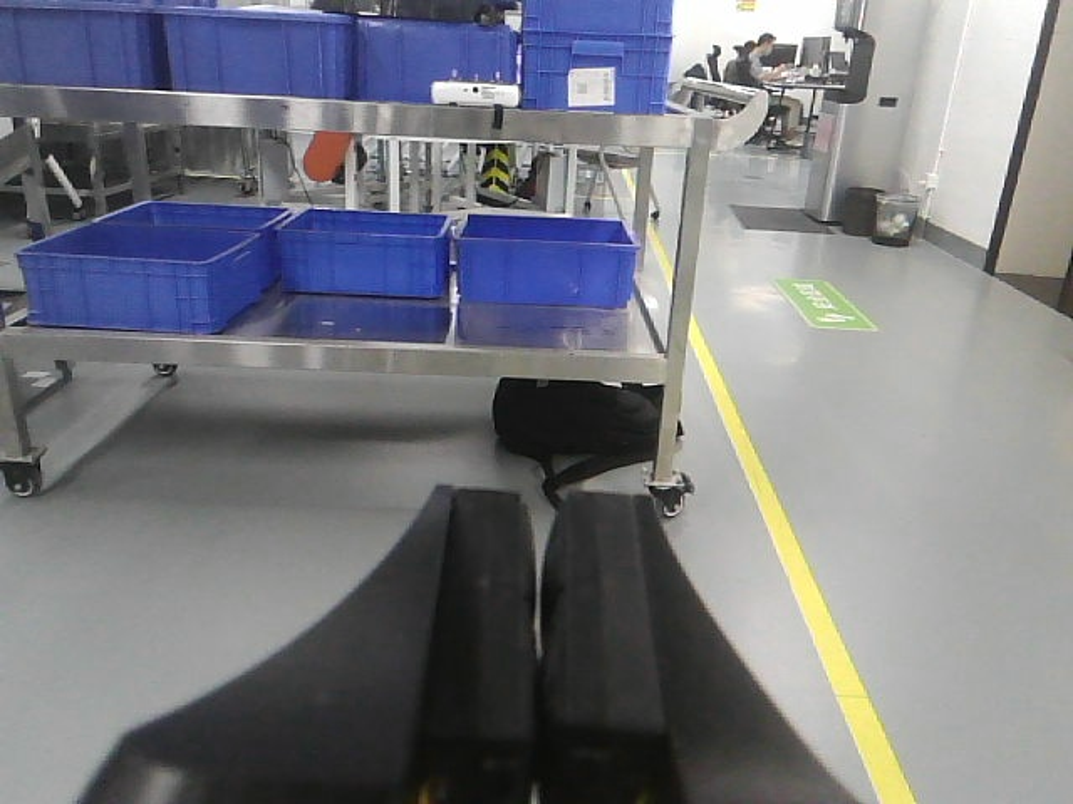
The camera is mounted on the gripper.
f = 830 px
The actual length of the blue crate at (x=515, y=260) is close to 1.3 feet.
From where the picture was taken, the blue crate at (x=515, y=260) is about 6.1 feet away.
